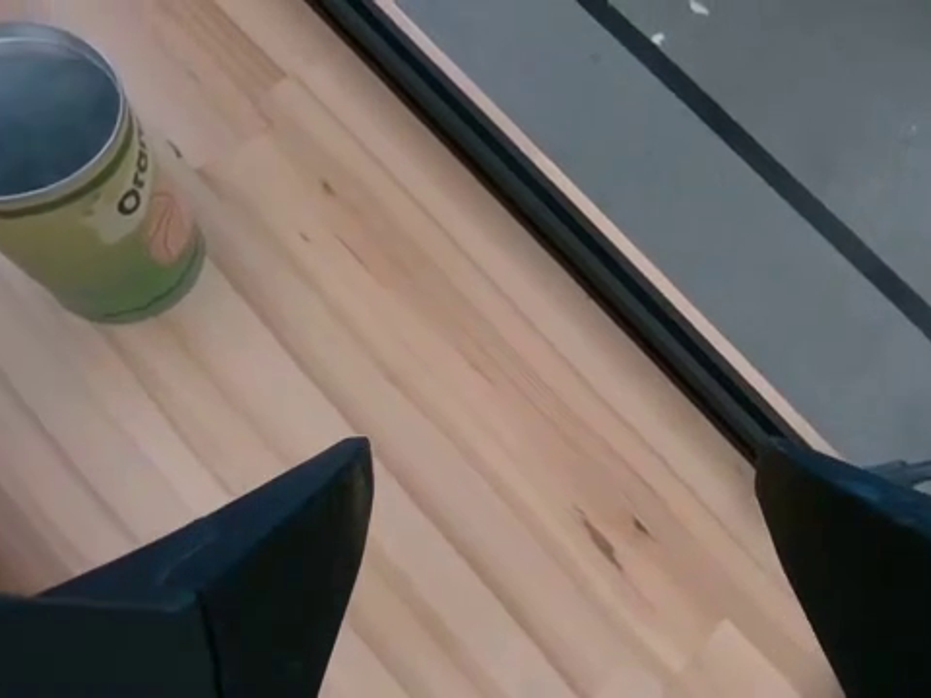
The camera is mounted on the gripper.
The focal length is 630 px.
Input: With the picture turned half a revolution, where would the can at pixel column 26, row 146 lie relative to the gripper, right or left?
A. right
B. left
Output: A. right
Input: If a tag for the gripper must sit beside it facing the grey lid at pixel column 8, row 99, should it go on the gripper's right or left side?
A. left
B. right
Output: A. left
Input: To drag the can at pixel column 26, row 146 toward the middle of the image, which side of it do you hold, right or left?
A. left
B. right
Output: B. right
